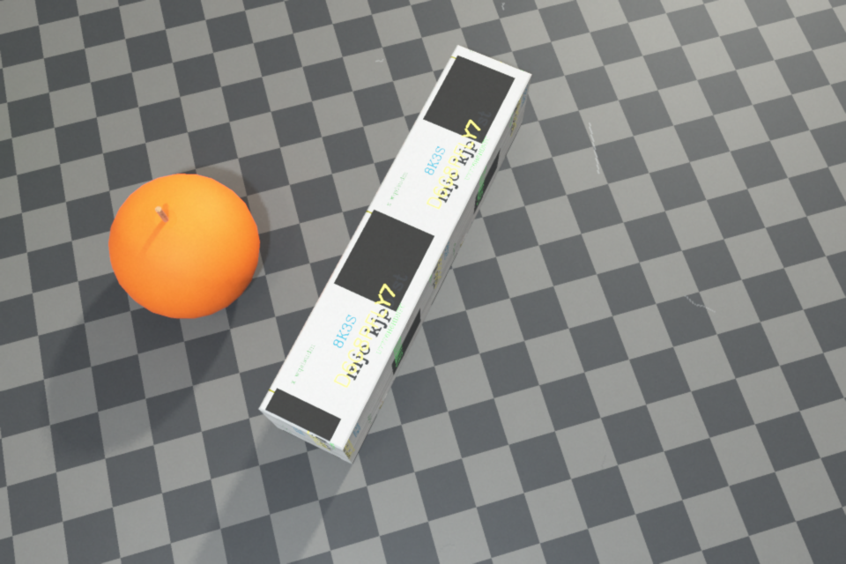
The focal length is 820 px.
Q: Is point x=167, y=309 further back in the scene than point x=523, y=166?
[A] Yes
[B] No
A: [B] No
Q: Compute the norm of the vector from the box near x=398, y=257 to point x=710, y=447.
[A] 254 millimetres
[B] 162 millimetres
A: [B] 162 millimetres
Q: From the viewpoint of this shot, is the box near x=398, y=257 under 800 millimetres away?
[A] No
[B] Yes
A: [B] Yes
